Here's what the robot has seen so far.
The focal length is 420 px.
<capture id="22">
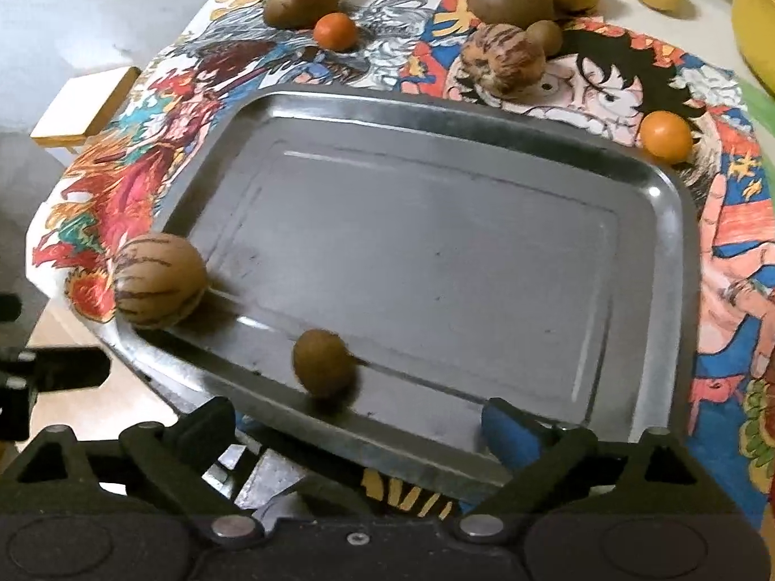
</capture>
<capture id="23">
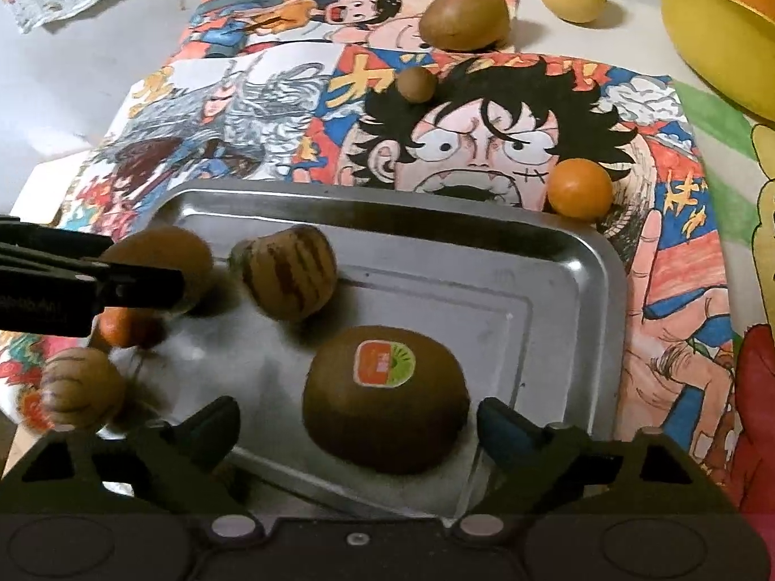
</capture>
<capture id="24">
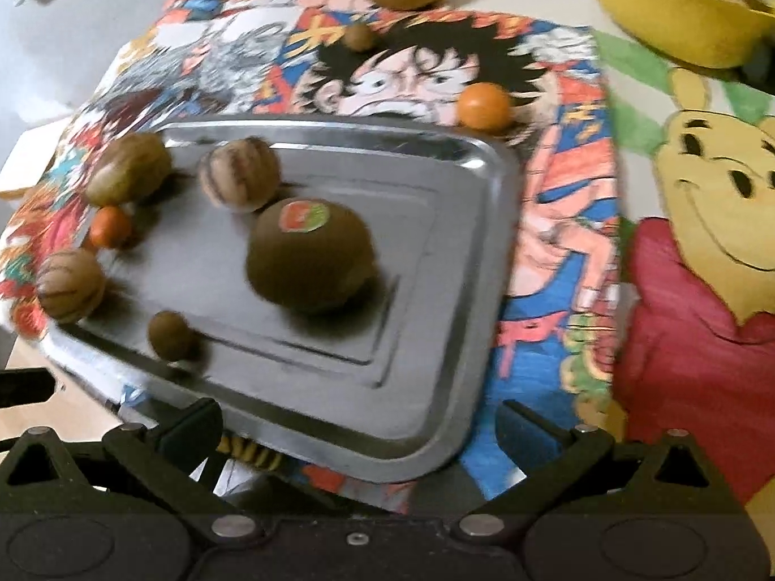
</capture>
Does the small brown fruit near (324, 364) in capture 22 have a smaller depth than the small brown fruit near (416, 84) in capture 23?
yes
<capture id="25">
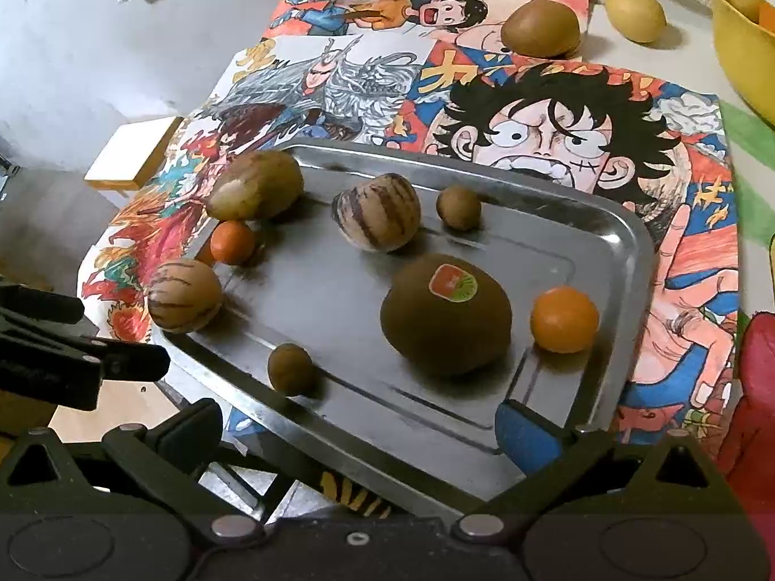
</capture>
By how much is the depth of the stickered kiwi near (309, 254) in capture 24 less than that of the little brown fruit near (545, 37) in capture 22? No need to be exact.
4 centimeters
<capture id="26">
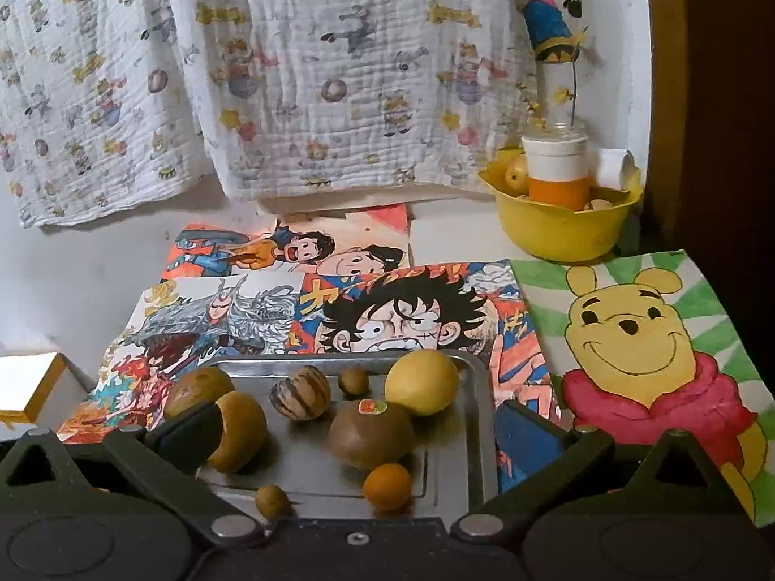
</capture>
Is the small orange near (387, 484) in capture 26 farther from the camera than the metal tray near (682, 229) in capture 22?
yes
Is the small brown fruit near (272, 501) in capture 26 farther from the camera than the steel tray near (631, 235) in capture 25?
yes
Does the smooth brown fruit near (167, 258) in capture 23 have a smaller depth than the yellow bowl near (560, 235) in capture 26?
yes
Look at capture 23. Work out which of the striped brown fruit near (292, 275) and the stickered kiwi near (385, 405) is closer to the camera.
the stickered kiwi
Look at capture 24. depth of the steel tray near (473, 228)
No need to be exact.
about 22 centimeters
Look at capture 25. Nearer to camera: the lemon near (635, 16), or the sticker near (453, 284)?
the sticker
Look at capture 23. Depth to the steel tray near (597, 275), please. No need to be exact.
about 18 centimeters
